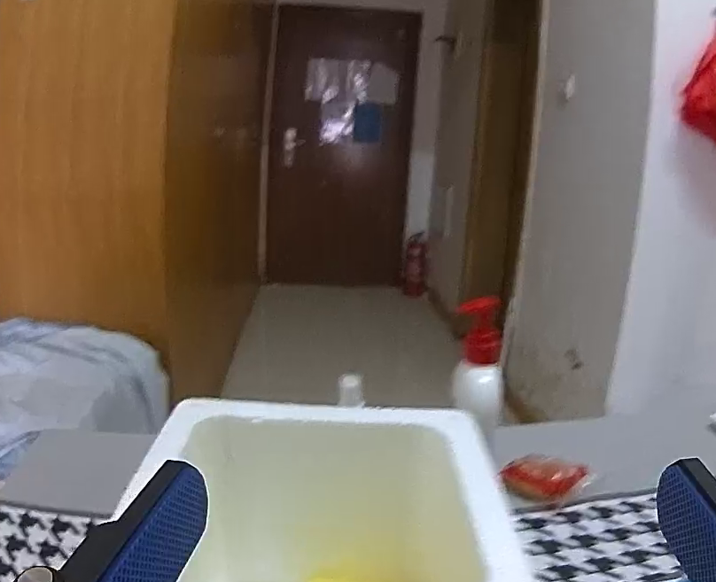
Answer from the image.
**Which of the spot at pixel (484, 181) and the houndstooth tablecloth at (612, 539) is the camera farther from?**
The spot at pixel (484, 181)

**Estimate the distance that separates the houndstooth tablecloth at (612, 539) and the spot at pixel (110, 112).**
~142 cm

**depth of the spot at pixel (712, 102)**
~116 cm

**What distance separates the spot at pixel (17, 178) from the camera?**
~131 cm

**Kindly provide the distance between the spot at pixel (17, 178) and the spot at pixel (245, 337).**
~181 cm

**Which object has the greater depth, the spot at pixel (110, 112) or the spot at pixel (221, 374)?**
The spot at pixel (221, 374)

